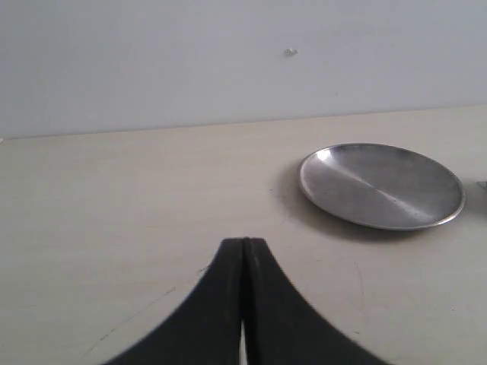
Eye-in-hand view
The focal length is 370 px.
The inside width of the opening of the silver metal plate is 186 millimeters.
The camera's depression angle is 33°.
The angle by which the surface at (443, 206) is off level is 19°.
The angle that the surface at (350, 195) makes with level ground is 1°.
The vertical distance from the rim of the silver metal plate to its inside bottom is 15 millimeters.
